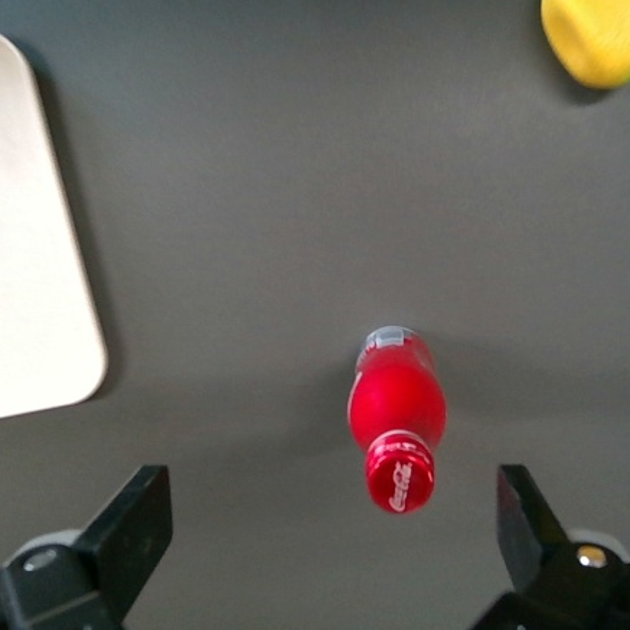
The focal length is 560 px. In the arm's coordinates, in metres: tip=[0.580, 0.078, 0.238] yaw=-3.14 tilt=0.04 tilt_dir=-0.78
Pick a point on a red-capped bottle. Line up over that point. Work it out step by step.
Red-capped bottle: pixel (395, 410)
Going straight down, the gripper lands at: (360, 324)
Error right in the picture ≈ 0.022 m
Error up in the picture ≈ -0.014 m
Picture right, in the arm's axes = (cos(yaw), sin(yaw)) = (cos(-3.14), sin(-3.14)) = (-1.000, -0.002)
Picture up, in the arm's axes = (-sin(yaw), cos(yaw)) = (0.002, -1.000)
Move = error right · picture right + error up · picture up = 0.022 · (-1.000, -0.002) + (-0.014) · (0.002, -1.000) = (-0.022, 0.014) m
Goal = tip + move = (0.580, 0.078) + (-0.022, 0.014) = (0.558, 0.092) m
Distance to move = √((-0.022)² + 0.014²) = 0.026 m
Lined up already (within 0.02 m)? 0.026 ≥ 0.02, so no
